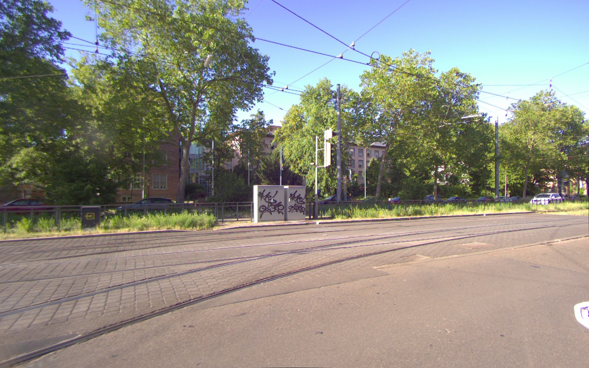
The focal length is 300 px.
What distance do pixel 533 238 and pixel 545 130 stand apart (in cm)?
4808

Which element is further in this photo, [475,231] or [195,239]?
[475,231]

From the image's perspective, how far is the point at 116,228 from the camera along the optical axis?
10674 mm

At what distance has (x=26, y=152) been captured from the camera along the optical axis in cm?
2624

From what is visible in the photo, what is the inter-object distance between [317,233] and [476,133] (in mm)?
42200

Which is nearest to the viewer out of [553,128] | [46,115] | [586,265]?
[586,265]

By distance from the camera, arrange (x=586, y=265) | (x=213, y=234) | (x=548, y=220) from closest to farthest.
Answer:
(x=586, y=265) < (x=213, y=234) < (x=548, y=220)

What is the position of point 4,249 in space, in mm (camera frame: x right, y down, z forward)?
(-7297, 1516, 7534)

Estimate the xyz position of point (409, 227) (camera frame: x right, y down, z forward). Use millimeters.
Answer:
(4501, 1570, 12083)

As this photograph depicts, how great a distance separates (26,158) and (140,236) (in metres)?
26.1

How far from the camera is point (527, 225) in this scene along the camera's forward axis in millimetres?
12882

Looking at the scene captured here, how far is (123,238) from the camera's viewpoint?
9499 millimetres

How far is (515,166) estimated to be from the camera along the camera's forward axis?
52.8 metres

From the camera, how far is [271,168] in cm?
5873

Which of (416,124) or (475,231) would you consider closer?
(475,231)

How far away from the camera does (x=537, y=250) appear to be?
7.70m

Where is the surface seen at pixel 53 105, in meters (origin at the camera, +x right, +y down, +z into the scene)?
(-15.44, -4.94, 19.18)

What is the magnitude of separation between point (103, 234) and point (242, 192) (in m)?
14.1

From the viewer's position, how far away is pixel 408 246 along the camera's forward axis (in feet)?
26.0

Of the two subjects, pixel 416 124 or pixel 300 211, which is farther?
pixel 416 124

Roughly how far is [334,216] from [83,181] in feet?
49.3

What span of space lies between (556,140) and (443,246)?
51.7 m

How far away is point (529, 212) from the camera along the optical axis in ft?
65.0
